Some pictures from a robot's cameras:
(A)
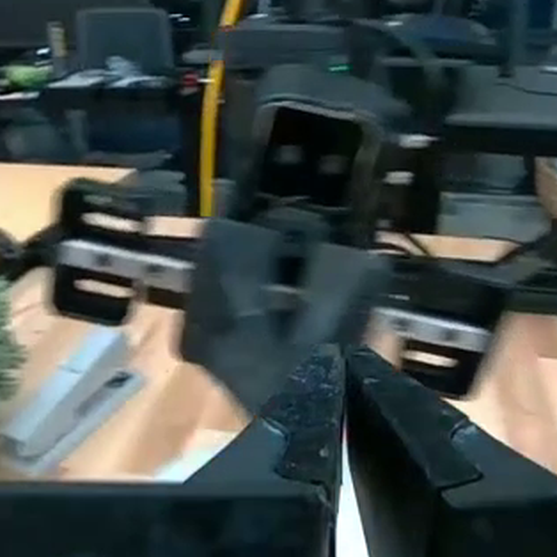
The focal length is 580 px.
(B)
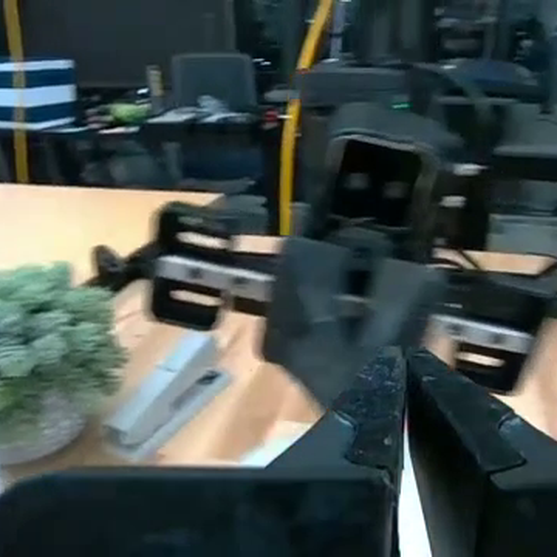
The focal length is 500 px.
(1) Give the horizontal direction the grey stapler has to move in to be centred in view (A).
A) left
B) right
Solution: B) right
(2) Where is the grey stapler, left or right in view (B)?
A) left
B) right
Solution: A) left
